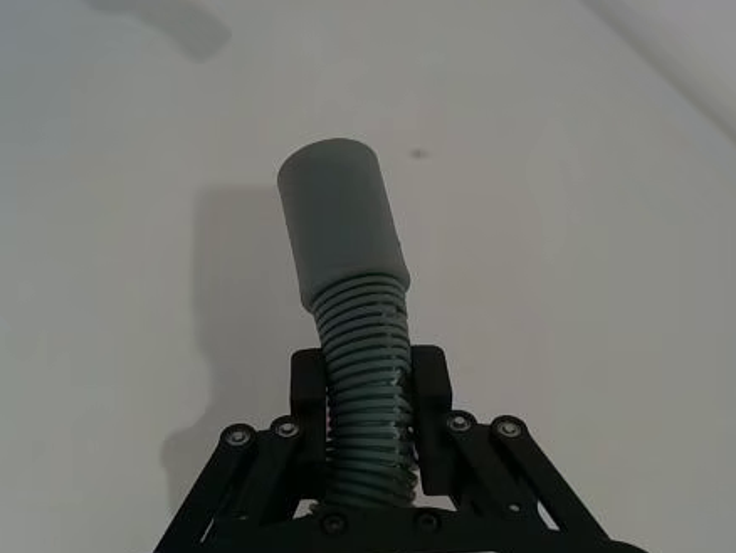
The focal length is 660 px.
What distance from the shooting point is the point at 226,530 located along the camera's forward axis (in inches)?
4.64

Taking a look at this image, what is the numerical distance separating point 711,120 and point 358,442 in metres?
0.25

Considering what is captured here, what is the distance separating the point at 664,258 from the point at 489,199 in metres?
0.07

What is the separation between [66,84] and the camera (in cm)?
22.9

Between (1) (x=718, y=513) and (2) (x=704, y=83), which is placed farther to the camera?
(2) (x=704, y=83)

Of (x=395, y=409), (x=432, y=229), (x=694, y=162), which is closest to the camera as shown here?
(x=395, y=409)

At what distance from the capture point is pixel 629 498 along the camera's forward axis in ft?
0.69

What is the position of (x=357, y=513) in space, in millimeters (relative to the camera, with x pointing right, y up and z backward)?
(-2, -42, -115)

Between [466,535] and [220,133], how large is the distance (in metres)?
0.17

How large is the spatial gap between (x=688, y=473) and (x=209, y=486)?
166mm

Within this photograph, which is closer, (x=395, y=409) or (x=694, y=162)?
(x=395, y=409)

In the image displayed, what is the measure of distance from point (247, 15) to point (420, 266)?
124mm

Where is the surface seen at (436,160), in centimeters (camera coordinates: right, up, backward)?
(2.6, 4.4, -25.5)

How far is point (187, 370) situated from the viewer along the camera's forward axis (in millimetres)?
194

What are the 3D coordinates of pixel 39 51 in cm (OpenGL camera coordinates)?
(-11.6, 8.0, -23.2)

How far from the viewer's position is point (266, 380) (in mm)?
198

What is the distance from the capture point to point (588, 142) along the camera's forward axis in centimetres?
28.0

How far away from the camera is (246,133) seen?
0.782 ft

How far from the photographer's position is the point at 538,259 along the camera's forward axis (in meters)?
0.24

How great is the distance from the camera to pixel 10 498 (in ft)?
0.55

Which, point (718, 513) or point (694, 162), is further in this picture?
point (694, 162)

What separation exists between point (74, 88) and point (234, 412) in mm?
129

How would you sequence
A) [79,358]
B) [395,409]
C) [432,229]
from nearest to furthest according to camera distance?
[395,409], [79,358], [432,229]
